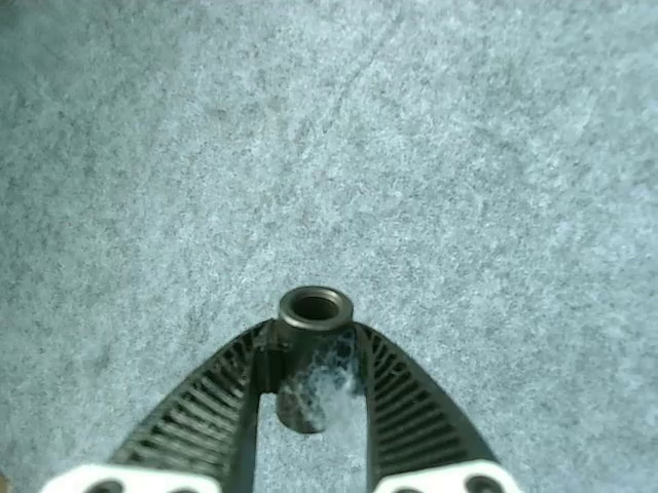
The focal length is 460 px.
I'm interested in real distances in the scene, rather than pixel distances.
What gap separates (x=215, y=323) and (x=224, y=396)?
0.356 ft

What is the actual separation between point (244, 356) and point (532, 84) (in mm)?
139

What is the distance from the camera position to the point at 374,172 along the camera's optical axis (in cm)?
18.3

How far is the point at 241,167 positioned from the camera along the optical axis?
201 mm

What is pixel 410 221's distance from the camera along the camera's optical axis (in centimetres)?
17.7

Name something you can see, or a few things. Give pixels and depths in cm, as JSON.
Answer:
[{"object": "sleeve", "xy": [314, 307], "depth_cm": 11.8}]

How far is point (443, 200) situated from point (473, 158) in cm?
1.9

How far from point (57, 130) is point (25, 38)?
0.062m

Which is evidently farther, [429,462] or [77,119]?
[77,119]

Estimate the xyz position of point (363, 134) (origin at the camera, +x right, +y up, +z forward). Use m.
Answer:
(0.009, 0.045, 0.186)

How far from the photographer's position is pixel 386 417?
91 millimetres

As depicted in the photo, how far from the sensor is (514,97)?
0.559 ft

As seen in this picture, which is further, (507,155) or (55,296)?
(55,296)

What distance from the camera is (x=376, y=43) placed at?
0.619ft

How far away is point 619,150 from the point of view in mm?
159

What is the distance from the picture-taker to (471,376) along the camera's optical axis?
0.165 m

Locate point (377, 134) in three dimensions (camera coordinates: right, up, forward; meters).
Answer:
(0.015, 0.045, 0.185)

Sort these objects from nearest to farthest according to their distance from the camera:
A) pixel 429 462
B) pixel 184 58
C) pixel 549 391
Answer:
pixel 429 462
pixel 549 391
pixel 184 58
